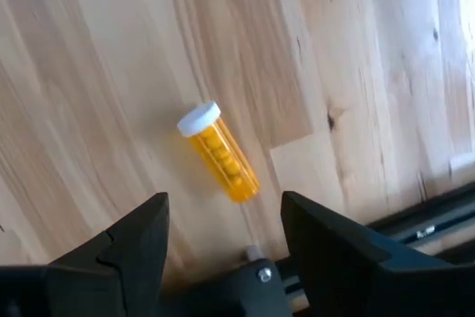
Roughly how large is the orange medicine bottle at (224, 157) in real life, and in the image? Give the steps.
Actual span ≈ 6.8 cm
Edges: (193, 109), (251, 197)
Span in the image = √((251 − 193)² + (197 − 109)²) = 105 px
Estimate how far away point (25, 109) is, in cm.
17.3
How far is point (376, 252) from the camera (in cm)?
6.3
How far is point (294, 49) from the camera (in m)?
0.188
